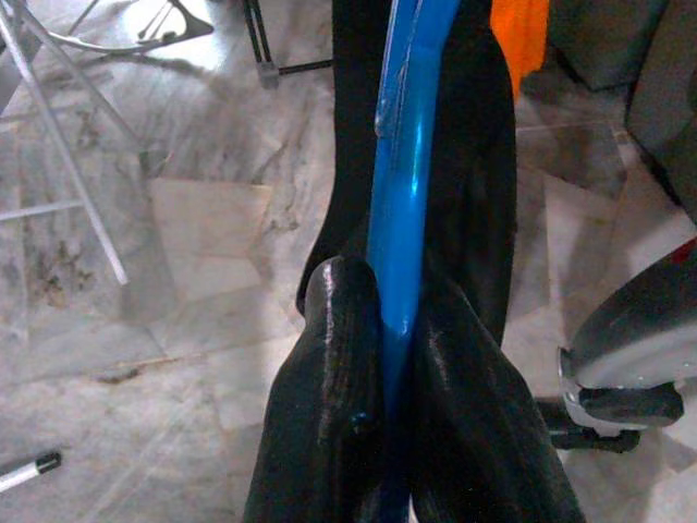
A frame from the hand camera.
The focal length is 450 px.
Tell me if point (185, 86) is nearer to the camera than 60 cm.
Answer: No
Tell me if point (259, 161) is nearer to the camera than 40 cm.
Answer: No
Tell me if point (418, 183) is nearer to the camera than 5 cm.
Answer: No
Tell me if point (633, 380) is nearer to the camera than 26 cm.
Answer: No
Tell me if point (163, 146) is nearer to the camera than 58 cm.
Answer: No
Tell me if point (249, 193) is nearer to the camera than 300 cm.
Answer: Yes
